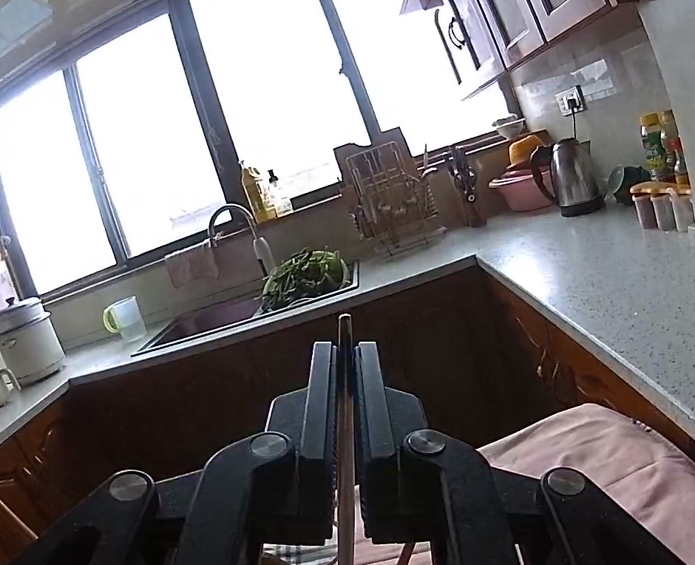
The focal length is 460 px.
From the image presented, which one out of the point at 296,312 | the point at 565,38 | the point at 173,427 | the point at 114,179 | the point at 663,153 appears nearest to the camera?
the point at 565,38

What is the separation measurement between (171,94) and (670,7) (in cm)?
201.9

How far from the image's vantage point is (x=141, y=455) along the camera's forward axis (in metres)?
1.451

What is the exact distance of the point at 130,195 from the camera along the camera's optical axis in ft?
6.630

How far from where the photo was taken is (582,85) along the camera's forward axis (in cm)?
125.8

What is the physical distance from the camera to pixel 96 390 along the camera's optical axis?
1.394 metres

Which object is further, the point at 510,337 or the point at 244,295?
the point at 244,295

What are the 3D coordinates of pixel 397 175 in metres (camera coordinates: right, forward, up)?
(0.180, 1.594, 0.380)

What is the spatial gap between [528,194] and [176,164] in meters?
1.543

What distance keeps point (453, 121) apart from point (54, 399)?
1949mm

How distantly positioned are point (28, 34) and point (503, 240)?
2253 millimetres

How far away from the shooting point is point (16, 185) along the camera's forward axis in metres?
1.998

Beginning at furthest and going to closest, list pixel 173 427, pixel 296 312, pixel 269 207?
pixel 269 207
pixel 173 427
pixel 296 312

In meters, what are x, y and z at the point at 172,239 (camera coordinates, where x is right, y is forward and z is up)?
(-0.833, 2.056, 0.191)

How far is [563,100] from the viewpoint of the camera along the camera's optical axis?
1.425 m

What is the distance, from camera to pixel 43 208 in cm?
202.6

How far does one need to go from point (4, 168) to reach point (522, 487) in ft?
9.204

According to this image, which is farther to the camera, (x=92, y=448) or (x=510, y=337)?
(x=92, y=448)

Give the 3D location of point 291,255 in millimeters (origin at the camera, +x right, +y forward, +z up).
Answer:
(-201, 1636, 96)

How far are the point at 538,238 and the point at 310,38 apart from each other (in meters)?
1.387

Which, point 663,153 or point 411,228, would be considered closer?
point 663,153

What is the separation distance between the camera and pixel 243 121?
6.349 feet

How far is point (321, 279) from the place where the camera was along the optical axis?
149.3 cm
